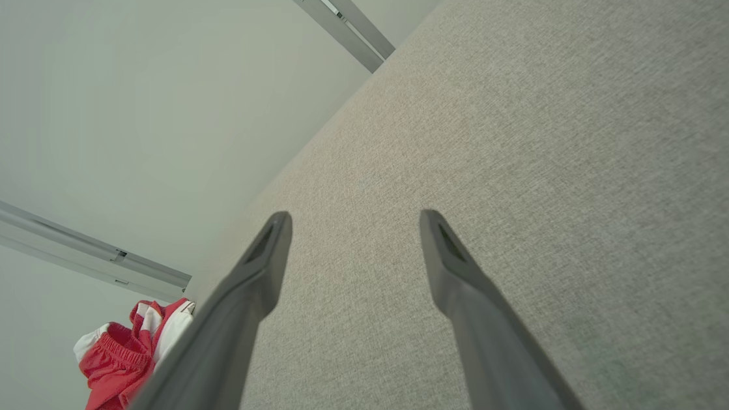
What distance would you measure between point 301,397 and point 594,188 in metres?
0.23

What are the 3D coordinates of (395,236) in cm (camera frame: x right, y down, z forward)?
(2.2, 2.3, 23.6)

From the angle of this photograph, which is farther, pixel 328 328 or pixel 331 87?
pixel 331 87

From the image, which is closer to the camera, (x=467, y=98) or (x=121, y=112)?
(x=467, y=98)

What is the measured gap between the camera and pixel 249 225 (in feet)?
1.64

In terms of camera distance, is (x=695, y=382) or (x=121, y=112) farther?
(x=121, y=112)

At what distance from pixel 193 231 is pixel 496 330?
1.12 m

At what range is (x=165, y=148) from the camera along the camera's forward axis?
813 mm

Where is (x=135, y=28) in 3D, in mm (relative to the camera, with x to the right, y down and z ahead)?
(-485, -375, 624)

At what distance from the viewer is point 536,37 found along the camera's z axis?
0.23 meters

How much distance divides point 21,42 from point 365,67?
0.77m

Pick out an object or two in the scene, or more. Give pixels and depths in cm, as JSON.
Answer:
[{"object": "garment", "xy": [123, 358], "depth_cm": 42.0}]

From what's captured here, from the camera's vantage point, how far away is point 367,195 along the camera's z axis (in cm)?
28.3

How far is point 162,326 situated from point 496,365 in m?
0.56

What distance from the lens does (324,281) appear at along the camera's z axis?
273mm

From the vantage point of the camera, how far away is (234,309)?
0.233 feet

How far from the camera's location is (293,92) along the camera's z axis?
2.476 ft

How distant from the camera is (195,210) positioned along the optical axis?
0.96m
